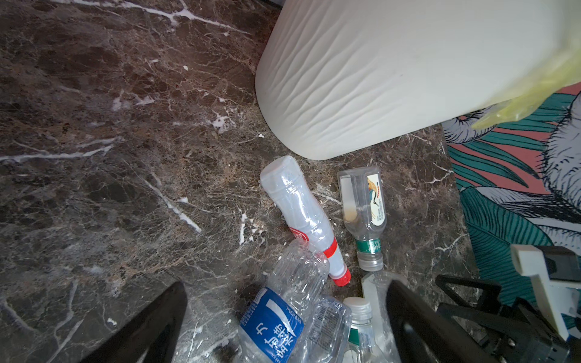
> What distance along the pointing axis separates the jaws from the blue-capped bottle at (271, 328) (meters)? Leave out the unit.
0.059
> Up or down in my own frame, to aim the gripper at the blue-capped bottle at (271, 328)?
down
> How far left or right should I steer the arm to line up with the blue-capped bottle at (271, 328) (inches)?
0.6 to the left
